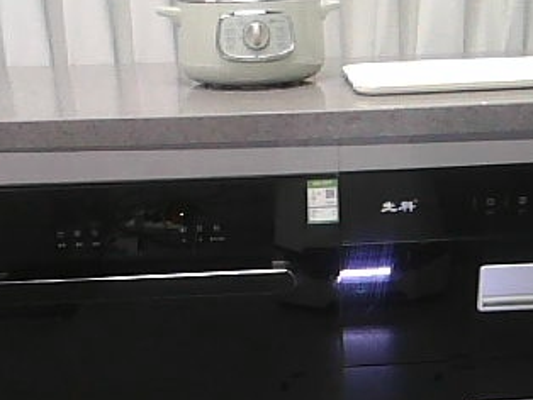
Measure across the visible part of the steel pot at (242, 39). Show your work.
Physical size: about 23.7 cm
Endpoints: (177, 39), (323, 39)
Size in pixels = 323 - 177 = 146 px
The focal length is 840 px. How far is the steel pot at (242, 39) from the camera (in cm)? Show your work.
Distance from the camera = focal length * physical size / size in pixels = 840 * 23.7 / 146 = 136.4 cm
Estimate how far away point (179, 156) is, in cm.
118.3
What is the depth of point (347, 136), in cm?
117.3
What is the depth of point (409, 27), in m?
1.76
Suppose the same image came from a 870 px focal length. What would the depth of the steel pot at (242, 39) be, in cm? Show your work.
Distance from the camera = focal length * physical size / size in pixels = 870 * 23.7 / 146 = 141.2 cm
